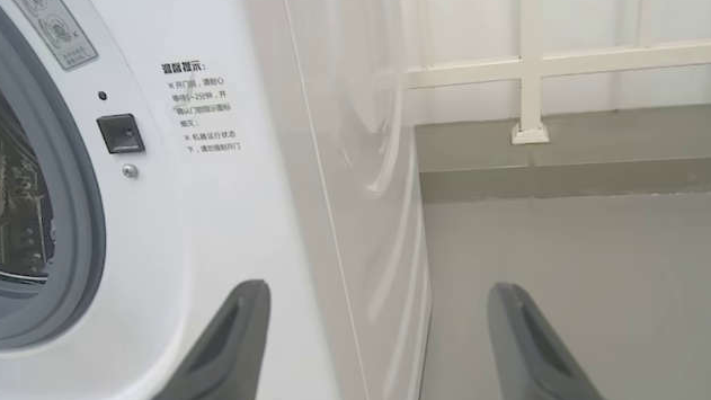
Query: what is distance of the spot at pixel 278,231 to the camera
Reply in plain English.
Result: In this image, the depth of the spot at pixel 278,231 is roughly 11.3 inches.
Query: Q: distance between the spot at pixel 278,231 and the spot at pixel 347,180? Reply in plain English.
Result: Measured in 3D, the distance from the spot at pixel 278,231 to the spot at pixel 347,180 is 3.6 inches.
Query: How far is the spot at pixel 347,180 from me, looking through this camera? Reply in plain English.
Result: From where the picture was taken, the spot at pixel 347,180 is about 14.5 inches away.
